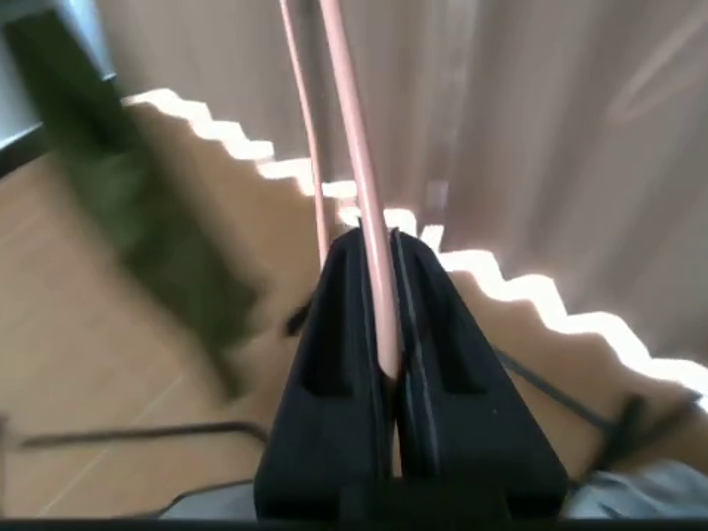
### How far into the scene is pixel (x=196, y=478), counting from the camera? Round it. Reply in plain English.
The camera is 1.01 m from pixel (x=196, y=478).

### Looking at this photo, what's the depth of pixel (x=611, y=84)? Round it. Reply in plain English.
The camera is 0.74 m from pixel (x=611, y=84).

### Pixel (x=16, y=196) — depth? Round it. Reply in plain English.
Estimated at 1.50 m.

